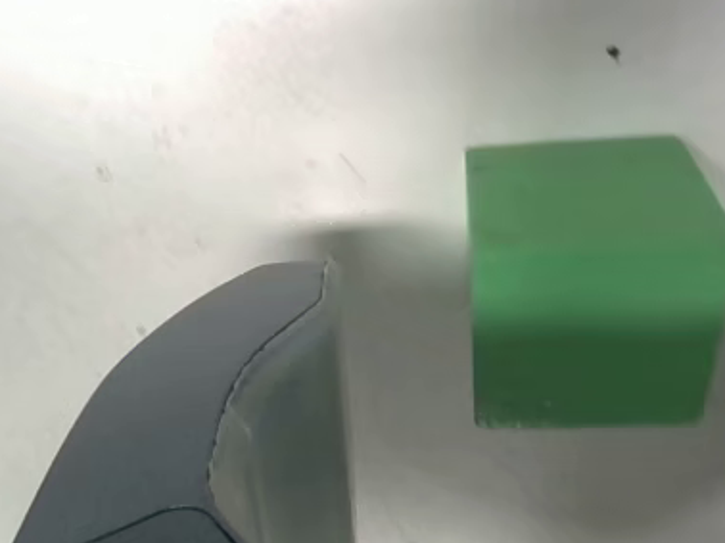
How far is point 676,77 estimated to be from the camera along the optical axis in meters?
0.14

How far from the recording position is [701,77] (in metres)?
0.14

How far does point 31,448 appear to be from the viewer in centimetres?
21.3

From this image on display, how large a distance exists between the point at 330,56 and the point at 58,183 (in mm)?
67

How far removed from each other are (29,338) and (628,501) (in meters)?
0.17

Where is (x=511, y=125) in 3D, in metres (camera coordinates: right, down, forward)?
(0.029, -0.028, 0.150)

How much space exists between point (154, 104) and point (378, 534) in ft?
0.46

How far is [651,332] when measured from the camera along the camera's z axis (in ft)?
0.41

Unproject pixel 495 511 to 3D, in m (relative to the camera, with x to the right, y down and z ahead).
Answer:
(0.038, 0.069, 0.212)

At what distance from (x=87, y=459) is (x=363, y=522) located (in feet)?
0.50

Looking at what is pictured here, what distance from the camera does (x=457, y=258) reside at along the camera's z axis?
0.17m

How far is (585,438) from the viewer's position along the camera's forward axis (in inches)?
7.63

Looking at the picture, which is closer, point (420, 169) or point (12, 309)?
point (420, 169)

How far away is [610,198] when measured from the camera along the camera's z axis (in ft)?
0.43

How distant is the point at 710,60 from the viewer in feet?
0.46

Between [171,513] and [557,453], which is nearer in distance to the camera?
[171,513]

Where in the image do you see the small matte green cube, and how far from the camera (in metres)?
[593,281], 0.120 metres

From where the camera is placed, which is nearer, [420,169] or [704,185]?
[704,185]
